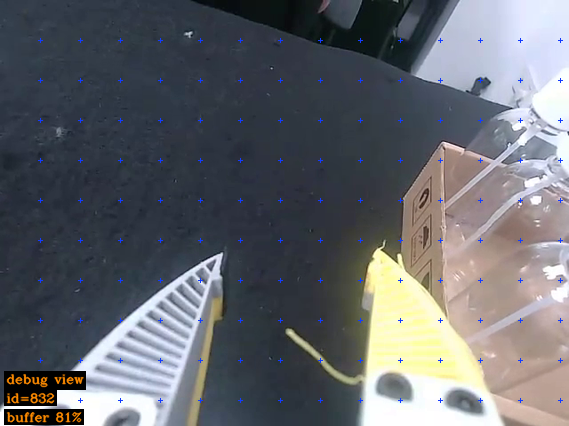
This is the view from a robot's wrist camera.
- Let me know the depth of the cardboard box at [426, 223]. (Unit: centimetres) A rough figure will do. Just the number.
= 22
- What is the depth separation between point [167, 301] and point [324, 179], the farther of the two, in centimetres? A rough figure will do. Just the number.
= 19
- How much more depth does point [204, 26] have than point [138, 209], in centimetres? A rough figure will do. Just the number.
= 17
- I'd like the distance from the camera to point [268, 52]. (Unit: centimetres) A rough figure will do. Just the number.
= 40
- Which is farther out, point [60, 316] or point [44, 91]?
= point [44, 91]
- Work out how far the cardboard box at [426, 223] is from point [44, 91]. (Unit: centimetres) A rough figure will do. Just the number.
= 27
